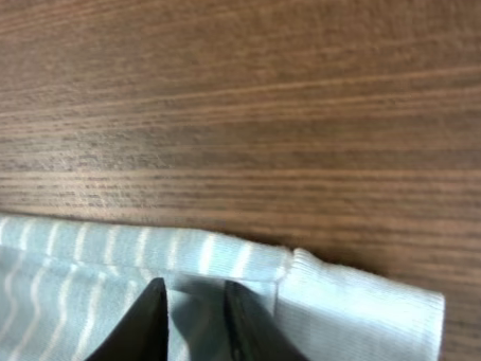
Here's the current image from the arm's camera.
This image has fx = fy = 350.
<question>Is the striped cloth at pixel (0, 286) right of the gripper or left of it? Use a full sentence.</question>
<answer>Compared with the jaws, the striped cloth at pixel (0, 286) is off to the left.</answer>
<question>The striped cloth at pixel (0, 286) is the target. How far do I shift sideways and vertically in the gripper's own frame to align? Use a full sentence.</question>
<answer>In the gripper's frame, pointing the fingers straight at the striped cloth at pixel (0, 286) calls for a shift of 7.7cm to the left and 2.2cm down.</answer>
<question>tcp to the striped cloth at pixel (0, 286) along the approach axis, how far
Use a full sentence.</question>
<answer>Moving straight along its axis, the tool tip reaches the level of the striped cloth at pixel (0, 286) after 2.6cm.</answer>
